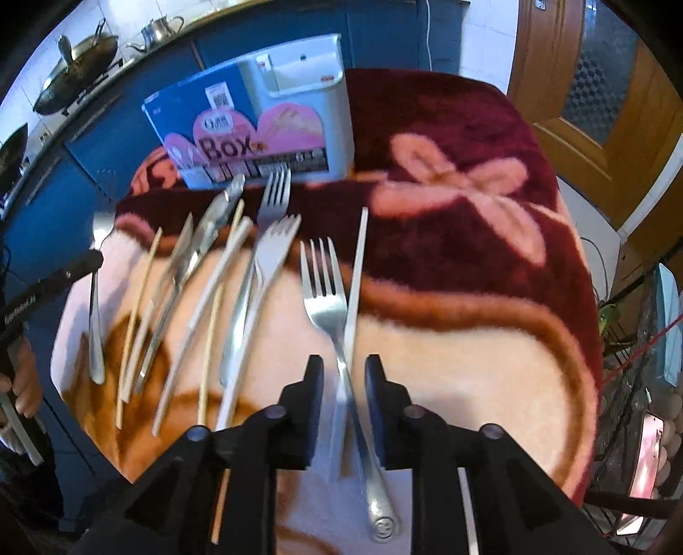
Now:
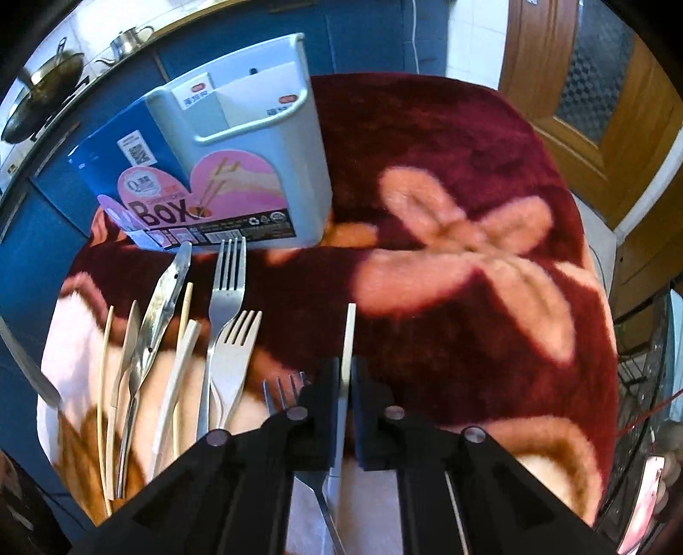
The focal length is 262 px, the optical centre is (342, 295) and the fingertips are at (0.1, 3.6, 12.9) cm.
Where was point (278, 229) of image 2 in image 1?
[316, 164]
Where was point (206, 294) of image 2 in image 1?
[255, 208]
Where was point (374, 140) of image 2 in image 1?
[388, 114]
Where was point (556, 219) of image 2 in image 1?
[531, 173]
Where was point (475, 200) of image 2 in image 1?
[464, 157]
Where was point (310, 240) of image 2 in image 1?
[338, 175]
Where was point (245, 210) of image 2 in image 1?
[295, 147]
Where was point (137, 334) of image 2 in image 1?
[190, 239]
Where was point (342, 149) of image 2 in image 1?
[364, 118]
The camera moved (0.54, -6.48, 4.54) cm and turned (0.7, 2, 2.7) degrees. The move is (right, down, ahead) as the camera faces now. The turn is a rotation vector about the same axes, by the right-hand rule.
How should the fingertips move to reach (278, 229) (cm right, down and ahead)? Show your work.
Match in image 1: (316, 164)
Lens distortion: too large to triangulate
Estimated depth ≈ 15.1 cm
Right of the camera ≈ -3.8 cm
Down from the camera ≈ -4.0 cm
Offset = (right, down, depth) - fingertips = (-3.8, -4.0, 15.1) - (0.1, 3.6, 12.9) = (-3.9, -7.6, 2.2) cm
Is that point where the fingertips would close? no
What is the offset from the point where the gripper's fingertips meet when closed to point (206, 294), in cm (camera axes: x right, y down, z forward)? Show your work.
Match in image 1: (255, 208)
Lens distortion: too large to triangulate
Estimated depth ≈ 15.3 cm
Right of the camera ≈ -8.7 cm
Down from the camera ≈ -0.1 cm
Offset = (right, down, depth) - fingertips = (-8.7, -0.1, 15.3) - (0.1, 3.6, 12.9) = (-8.8, -3.7, 2.4) cm
Is that point where the fingertips would close? no
